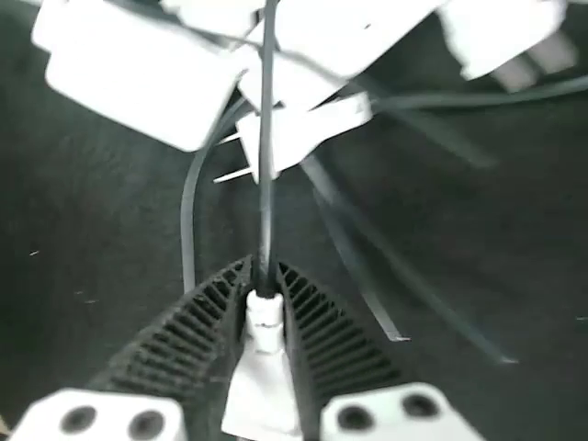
The distance from the camera to the spot at pixel (x=374, y=243) comes out to 16.2 centimeters.
The vector from the loose two-prong plug at pixel (x=303, y=128) to the larger white block at pixel (x=139, y=69) has a length of 5.4 centimeters.
The picture puts the loose two-prong plug at pixel (x=303, y=128) at a depth of 13.5 centimeters.
Along the camera's viewing axis, the larger white block at pixel (x=139, y=69) is 12.9 centimeters out.
From the viewpoint of this photo, the spot at pixel (x=473, y=137) is 14.7 centimeters away.
Ranking the spot at pixel (x=210, y=257) and the spot at pixel (x=359, y=108) by depth, the farther comes out as the spot at pixel (x=210, y=257).
Measured point to point, the spot at pixel (x=210, y=257) and the spot at pixel (x=359, y=108) are 8.2 centimeters apart.
The distance between the lens and the spot at pixel (x=582, y=332) is 17.0 centimeters.
